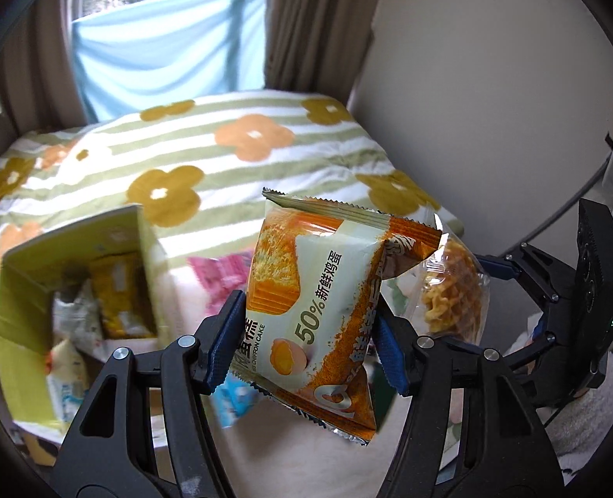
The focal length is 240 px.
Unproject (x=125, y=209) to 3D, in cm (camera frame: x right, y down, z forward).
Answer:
(-21.4, -4.2, 21.9)

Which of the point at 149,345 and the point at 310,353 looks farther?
the point at 149,345

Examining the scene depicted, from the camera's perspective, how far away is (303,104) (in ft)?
3.203

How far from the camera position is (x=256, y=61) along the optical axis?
1.024 meters

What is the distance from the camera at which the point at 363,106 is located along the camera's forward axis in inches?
43.64

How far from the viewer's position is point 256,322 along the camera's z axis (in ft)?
0.317

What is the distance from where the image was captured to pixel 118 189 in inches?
22.76

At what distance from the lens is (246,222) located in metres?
0.606

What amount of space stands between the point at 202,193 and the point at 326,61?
999 mm

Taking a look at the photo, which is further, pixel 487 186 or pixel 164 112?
pixel 164 112

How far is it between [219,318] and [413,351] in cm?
7.7

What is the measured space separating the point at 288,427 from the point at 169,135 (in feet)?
3.130

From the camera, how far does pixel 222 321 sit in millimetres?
91

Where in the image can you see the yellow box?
(69, 245)

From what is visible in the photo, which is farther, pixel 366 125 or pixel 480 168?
pixel 366 125

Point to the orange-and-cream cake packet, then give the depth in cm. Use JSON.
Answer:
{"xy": [307, 307], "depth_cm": 9.1}

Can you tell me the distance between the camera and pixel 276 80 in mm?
1030

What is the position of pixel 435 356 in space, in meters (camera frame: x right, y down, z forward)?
(0.045, 0.038, 0.068)

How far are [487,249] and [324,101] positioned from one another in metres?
0.984
